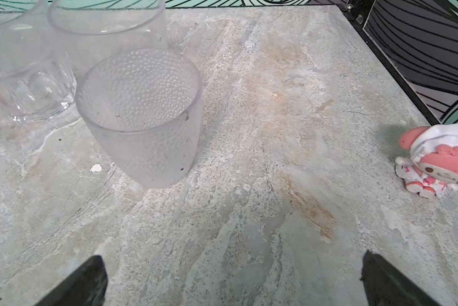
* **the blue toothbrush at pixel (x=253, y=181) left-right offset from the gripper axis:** Not visible.
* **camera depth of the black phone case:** Not found.
